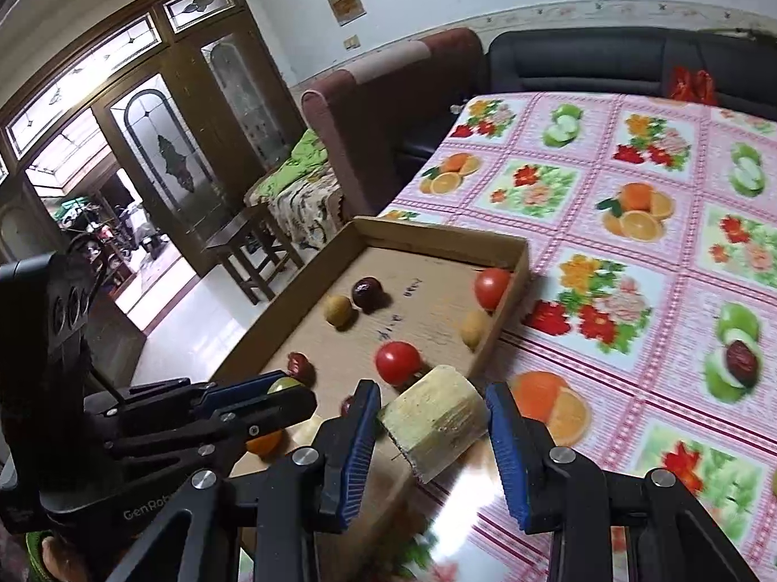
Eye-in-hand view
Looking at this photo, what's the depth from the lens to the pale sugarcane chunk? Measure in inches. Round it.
4 inches
